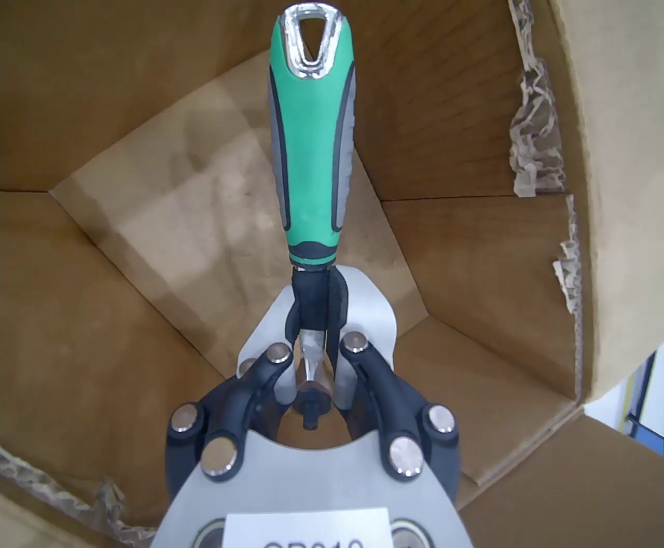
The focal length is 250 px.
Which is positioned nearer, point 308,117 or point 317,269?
point 308,117

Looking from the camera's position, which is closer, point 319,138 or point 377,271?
point 319,138

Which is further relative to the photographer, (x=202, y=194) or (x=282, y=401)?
(x=202, y=194)

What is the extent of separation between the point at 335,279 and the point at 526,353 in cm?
17.0

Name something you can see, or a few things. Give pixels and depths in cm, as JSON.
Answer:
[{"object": "brown box floor", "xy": [171, 206], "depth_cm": 20.0}]

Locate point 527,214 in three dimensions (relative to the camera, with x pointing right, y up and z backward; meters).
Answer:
(0.101, 0.032, -0.115)

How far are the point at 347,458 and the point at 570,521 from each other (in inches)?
7.28

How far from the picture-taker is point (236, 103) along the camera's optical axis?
18.6 centimetres

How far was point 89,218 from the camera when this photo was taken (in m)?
0.185

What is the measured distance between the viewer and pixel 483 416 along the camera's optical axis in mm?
187

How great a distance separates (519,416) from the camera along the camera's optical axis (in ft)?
0.568

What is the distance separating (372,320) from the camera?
9.7cm

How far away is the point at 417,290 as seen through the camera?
11.25 inches

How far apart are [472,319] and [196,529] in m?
0.231

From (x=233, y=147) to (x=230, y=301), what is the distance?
13.2 centimetres

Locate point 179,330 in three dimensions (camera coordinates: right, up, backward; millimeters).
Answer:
(-126, -46, -227)

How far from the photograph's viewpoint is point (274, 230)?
22.8 cm

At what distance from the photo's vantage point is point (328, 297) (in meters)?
0.116
